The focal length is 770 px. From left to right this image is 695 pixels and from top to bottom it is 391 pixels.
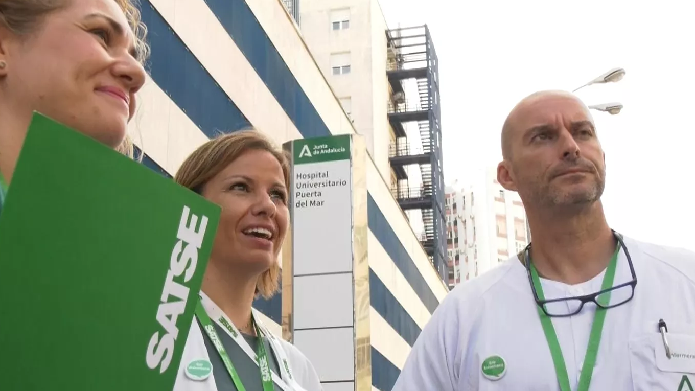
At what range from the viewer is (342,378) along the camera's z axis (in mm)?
11763

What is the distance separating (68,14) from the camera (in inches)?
60.9

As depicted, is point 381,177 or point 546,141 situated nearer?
point 546,141

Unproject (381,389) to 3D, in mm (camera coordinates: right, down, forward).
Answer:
(1280, 7348, 29150)

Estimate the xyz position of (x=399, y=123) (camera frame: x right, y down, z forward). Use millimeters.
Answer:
(2841, -3964, 42784)

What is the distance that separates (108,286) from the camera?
1117 millimetres

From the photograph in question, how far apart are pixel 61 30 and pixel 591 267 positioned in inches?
79.4

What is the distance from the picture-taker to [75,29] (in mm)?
1533

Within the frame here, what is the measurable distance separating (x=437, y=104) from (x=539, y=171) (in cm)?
4268

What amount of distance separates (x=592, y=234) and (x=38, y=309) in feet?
7.44

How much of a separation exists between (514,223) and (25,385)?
79.4 m

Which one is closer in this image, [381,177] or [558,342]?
[558,342]

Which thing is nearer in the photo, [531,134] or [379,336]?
[531,134]

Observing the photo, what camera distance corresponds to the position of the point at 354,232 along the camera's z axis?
1198 centimetres

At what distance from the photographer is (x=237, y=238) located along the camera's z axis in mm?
2889

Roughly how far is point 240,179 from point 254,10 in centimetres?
1605

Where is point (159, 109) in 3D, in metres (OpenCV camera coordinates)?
(-3.16, -1.44, 12.79)

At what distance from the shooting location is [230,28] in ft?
54.9

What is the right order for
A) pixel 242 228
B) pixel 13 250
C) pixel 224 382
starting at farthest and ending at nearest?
pixel 242 228 > pixel 224 382 > pixel 13 250

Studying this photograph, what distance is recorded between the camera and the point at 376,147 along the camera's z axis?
38.4 metres

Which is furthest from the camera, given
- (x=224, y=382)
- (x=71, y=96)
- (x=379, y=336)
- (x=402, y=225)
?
(x=402, y=225)

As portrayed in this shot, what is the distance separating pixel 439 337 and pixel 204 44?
13.3m

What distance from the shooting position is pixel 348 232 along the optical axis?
1190 centimetres
